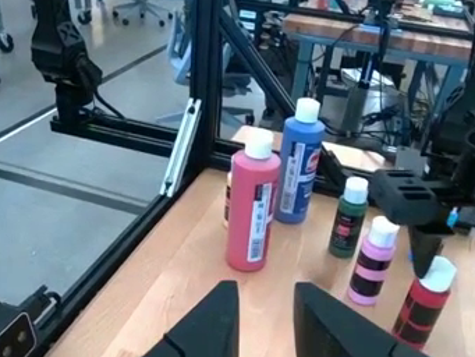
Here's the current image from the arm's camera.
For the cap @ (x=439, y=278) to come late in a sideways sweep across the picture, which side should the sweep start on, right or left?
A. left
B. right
A.
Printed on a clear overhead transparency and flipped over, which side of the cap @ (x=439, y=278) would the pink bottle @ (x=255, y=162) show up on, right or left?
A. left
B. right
B.
